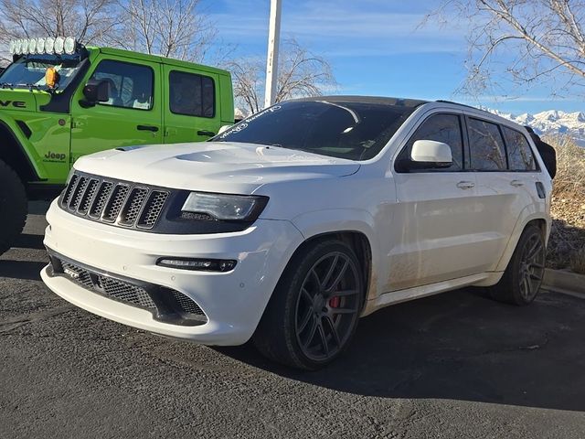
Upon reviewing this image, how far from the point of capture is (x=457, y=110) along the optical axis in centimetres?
490

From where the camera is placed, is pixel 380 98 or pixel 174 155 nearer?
pixel 174 155

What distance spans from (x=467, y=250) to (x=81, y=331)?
2817mm

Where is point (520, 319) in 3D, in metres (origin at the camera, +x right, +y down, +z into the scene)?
(1.94, 0.85, 5.22)

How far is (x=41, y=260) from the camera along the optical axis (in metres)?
5.80

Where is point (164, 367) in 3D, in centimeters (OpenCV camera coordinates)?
(-74, 85, 353)

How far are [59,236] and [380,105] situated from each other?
247 cm

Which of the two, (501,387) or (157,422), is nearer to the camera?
(157,422)

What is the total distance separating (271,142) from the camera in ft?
14.8

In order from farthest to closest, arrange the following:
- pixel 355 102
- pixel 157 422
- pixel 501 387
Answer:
pixel 355 102, pixel 501 387, pixel 157 422

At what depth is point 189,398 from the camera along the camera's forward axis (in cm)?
318

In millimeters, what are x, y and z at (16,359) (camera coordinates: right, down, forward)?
(-1559, 794, 3477)

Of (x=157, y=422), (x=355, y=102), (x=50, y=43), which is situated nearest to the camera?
(x=157, y=422)

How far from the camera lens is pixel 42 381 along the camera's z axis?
10.6 feet

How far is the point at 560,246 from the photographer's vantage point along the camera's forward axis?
736 cm

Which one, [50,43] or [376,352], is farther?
[50,43]

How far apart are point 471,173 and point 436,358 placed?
1.52 m

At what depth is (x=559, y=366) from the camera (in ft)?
13.6

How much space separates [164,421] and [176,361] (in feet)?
2.30

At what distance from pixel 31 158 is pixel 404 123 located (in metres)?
3.69

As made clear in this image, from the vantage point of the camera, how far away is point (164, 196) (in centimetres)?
328

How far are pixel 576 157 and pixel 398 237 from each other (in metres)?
7.43

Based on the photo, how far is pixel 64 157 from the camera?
6.24m
